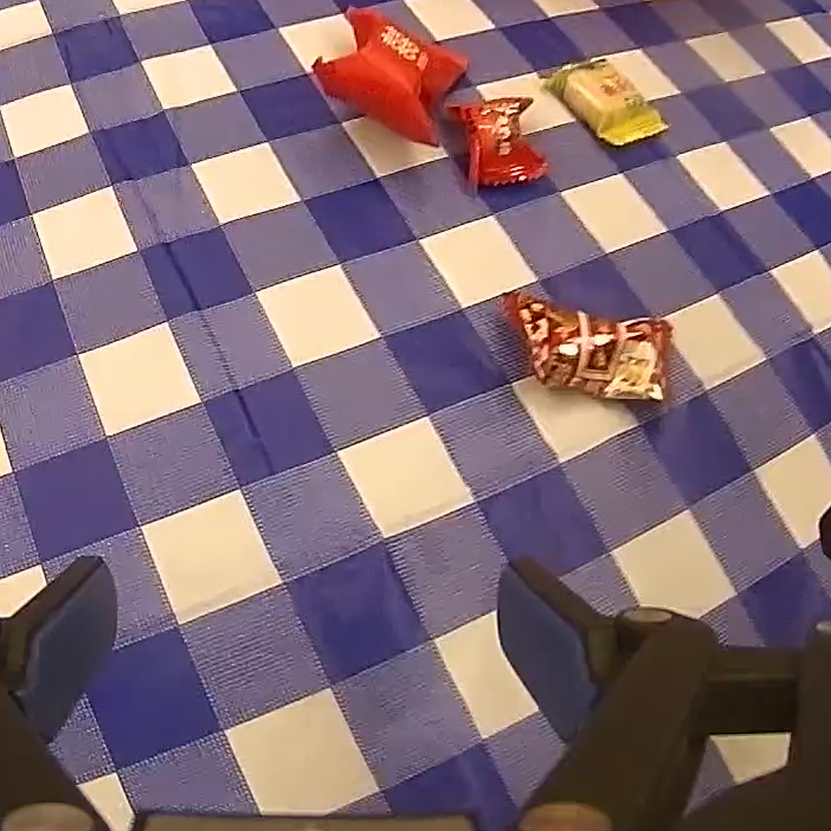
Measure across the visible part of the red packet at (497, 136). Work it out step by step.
Physical size ≈ 2.9 cm
Edges: (488, 99), (509, 185)
Apparent size = √((509 − 488)² + (185 − 99)²) = 89 px
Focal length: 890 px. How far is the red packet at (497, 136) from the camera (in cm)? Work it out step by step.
Distance from the camera = focal length × physical size ÷ apparent size = 890 × 2.9 ÷ 89 = 29.0 cm
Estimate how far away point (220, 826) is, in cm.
6.0
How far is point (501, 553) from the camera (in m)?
0.220
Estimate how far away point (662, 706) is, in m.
0.076
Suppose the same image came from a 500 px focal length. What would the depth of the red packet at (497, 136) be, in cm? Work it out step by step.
Distance from the camera = focal length × physical size ÷ apparent size = 500 × 2.9 ÷ 89 = 16.3 cm
